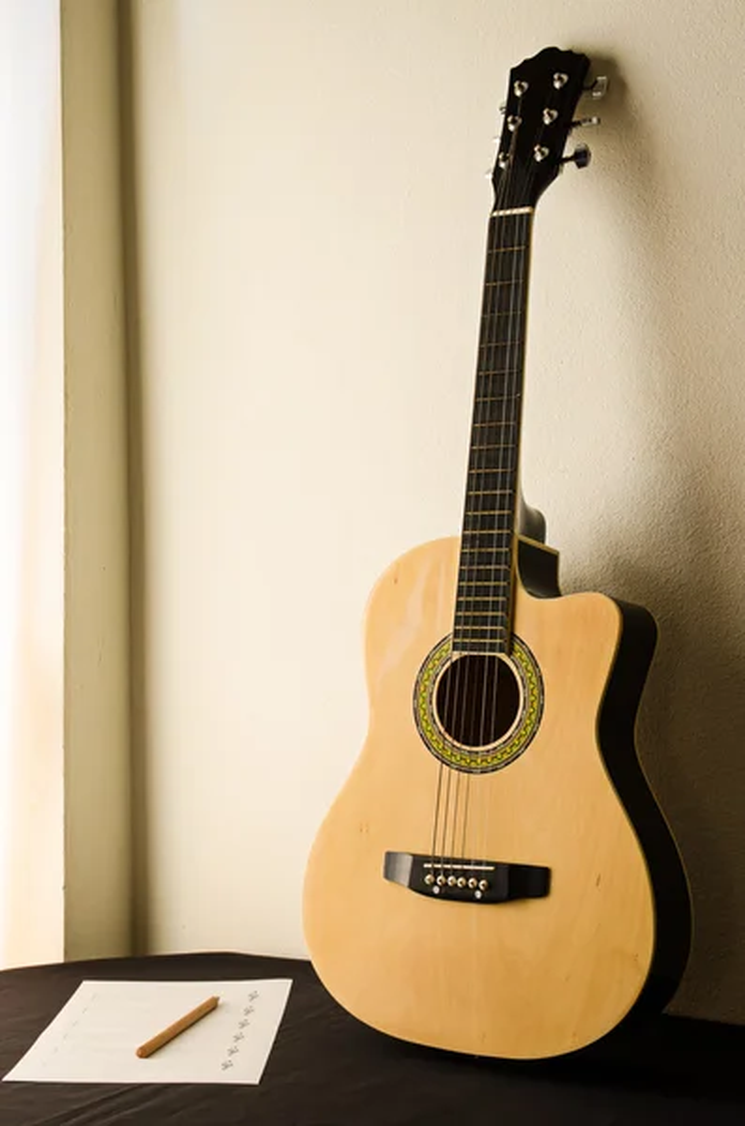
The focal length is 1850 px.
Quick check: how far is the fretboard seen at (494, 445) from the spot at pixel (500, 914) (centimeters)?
About 44.7 cm.

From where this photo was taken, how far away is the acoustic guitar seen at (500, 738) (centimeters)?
Around 174.3 cm.

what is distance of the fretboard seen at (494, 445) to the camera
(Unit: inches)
I'd estimate 70.7 in.

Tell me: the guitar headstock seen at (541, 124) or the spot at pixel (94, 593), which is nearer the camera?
the guitar headstock seen at (541, 124)

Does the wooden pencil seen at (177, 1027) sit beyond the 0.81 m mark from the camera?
Yep

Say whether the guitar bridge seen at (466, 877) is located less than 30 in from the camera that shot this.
Nope

